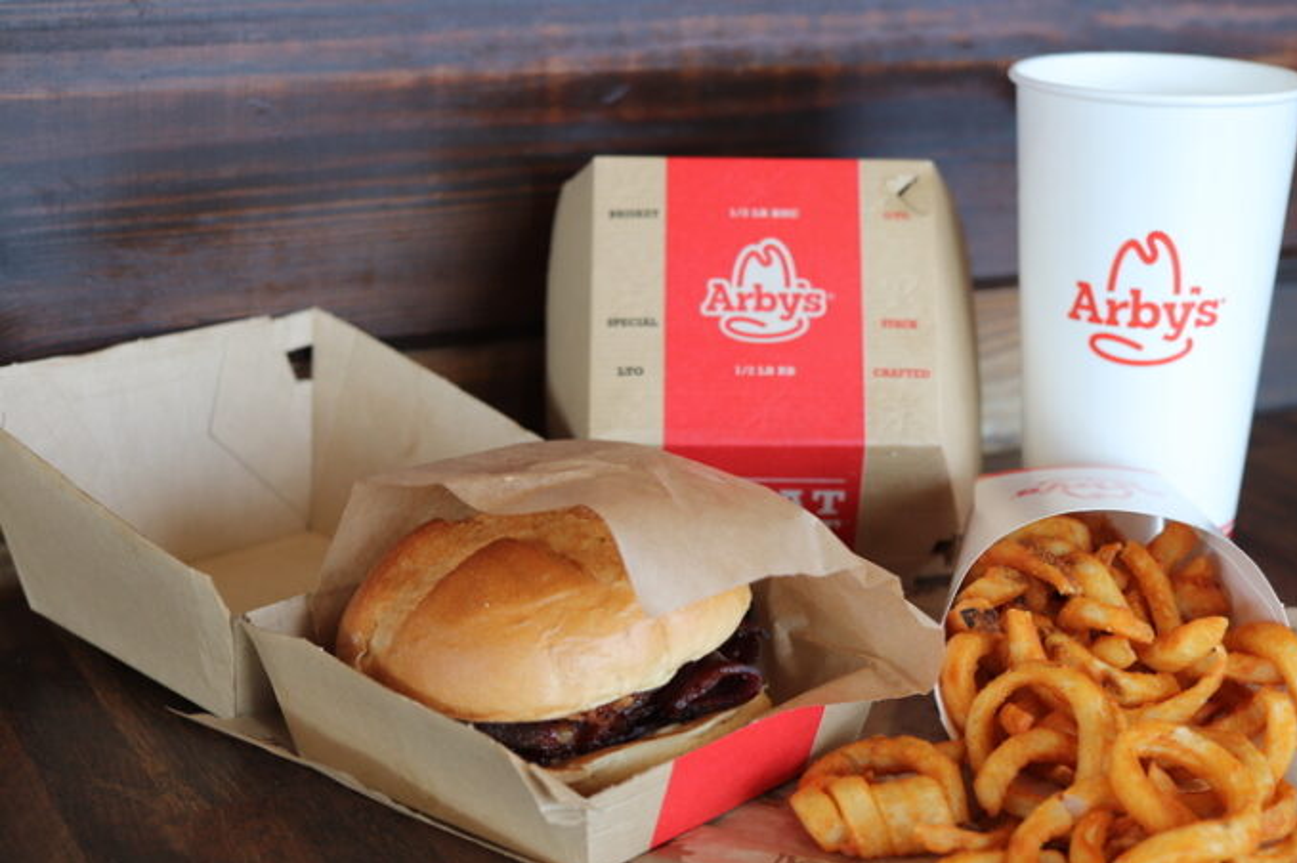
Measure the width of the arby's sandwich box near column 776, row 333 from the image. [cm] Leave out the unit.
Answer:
10.6
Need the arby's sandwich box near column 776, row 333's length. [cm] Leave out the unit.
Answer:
14.8
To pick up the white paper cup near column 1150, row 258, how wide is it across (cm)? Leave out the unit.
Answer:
7.6
